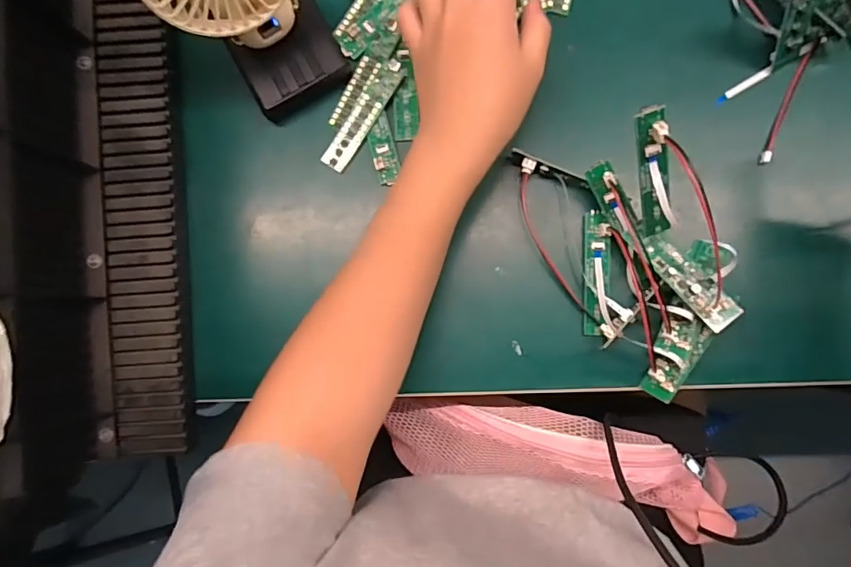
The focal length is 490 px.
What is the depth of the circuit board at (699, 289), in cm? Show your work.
Edge pixels: (649, 236), (731, 324)
Real size ≈ 7.5 cm
Size in pixels = √((731 − 649)² + (324 − 236)²) = 120 px
Distance = focal length × real size / size in pixels = 490 × 7.5 / 120 = 30.6 cm
